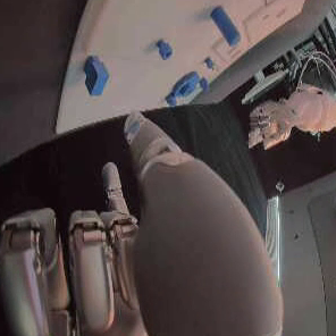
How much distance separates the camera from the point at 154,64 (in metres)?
0.18

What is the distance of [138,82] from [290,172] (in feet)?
10.02

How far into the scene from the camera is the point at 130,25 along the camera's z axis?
10.6 centimetres

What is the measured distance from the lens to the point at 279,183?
2.43 metres

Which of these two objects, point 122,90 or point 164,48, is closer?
point 164,48

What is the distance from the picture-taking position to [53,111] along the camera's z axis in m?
0.14

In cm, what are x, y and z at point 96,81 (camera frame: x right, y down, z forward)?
(-6.1, -6.3, 11.8)

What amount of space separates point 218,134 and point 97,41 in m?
1.65

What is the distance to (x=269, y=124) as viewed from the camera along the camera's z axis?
15.03 inches

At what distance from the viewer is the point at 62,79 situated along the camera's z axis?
0.392 ft

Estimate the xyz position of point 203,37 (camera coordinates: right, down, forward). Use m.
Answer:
(0.052, -0.147, 0.188)

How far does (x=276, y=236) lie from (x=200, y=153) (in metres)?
1.65

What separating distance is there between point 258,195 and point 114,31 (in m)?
2.47

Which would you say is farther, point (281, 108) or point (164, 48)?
point (281, 108)

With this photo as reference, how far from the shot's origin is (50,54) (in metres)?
0.09

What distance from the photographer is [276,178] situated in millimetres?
2472

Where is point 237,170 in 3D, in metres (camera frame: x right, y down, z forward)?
(0.820, 0.009, 1.710)

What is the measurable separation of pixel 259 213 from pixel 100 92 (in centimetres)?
230.3

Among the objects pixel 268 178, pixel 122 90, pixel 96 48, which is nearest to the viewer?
pixel 96 48

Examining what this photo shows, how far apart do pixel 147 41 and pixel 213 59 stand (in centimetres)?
20.0

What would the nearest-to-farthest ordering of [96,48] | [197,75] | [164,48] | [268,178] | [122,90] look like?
[96,48]
[164,48]
[122,90]
[197,75]
[268,178]

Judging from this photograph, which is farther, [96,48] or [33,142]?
[33,142]

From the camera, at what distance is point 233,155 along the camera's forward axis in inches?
68.86
